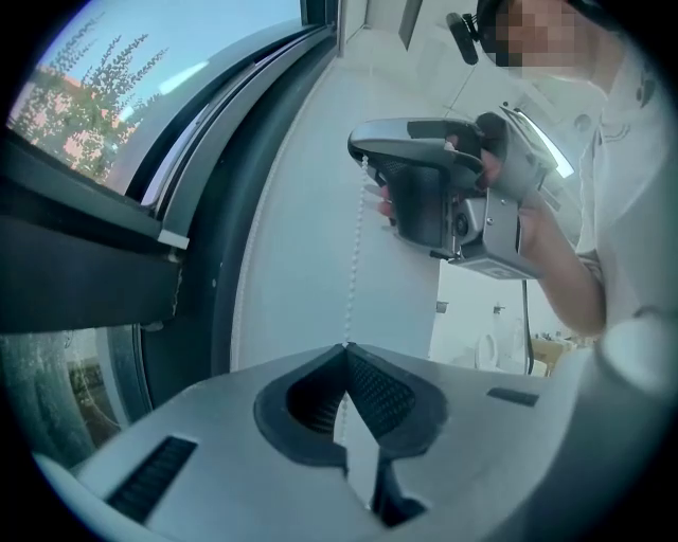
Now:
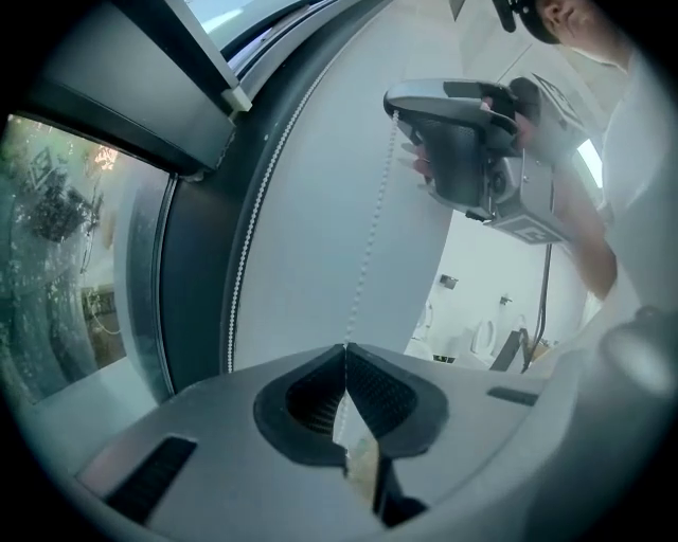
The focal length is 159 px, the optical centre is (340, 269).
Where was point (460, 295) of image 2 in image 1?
[453, 317]
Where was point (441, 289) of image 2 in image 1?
[433, 315]
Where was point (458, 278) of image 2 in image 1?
[447, 302]
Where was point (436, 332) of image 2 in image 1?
[438, 356]
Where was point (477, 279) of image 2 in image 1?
[466, 297]
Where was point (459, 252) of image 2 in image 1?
[443, 275]
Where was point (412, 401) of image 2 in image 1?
on the gripper
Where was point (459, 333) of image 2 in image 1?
[460, 353]
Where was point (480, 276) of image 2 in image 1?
[469, 294]
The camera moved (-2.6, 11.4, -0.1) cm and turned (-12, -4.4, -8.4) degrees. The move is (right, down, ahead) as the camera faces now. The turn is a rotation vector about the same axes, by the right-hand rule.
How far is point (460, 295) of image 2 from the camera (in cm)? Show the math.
Match in image 1: (453, 317)
Lens distortion: too large to triangulate
Estimated depth: about 160.4 cm
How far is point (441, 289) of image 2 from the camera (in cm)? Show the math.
Match in image 1: (433, 315)
Lens distortion: too large to triangulate
Estimated depth: about 161.8 cm
